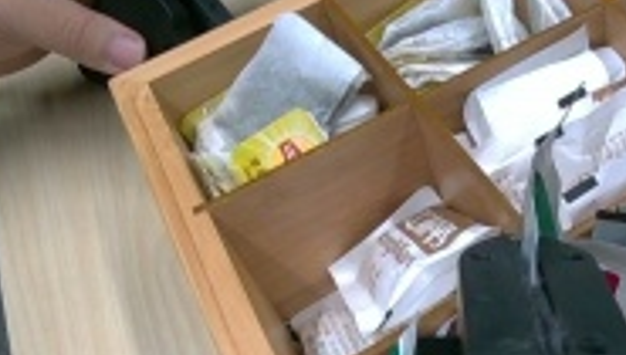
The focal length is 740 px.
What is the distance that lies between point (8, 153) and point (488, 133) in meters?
0.261

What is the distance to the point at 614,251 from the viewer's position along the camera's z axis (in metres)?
0.163

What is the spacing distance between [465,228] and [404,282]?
0.023m

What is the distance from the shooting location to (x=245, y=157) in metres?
0.250

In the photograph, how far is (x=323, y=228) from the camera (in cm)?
24.0

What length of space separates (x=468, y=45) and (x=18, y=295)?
0.209 metres

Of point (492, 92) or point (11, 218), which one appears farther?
point (11, 218)

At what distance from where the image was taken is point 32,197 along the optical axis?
36.4 cm

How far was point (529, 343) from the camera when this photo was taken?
0.078 meters

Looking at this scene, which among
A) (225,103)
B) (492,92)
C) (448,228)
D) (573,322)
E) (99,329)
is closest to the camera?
(573,322)

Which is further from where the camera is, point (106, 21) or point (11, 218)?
point (11, 218)

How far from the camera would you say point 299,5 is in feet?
0.892

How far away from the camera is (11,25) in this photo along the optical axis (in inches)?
12.86

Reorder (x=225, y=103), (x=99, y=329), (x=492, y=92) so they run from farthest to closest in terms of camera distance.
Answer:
(x=99, y=329), (x=225, y=103), (x=492, y=92)

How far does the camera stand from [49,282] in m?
0.324

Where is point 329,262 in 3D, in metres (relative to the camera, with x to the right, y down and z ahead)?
(0.007, 0.029, 0.250)

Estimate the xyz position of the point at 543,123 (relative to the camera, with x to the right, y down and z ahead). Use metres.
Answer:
(0.070, -0.017, 0.217)

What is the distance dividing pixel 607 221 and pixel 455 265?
0.047 metres

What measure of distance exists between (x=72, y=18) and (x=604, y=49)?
20.6cm

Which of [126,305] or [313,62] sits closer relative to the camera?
[313,62]

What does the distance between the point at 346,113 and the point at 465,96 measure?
4.1cm

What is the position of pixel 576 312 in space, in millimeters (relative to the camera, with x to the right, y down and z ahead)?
(31, 16, 82)

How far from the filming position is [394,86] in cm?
22.9
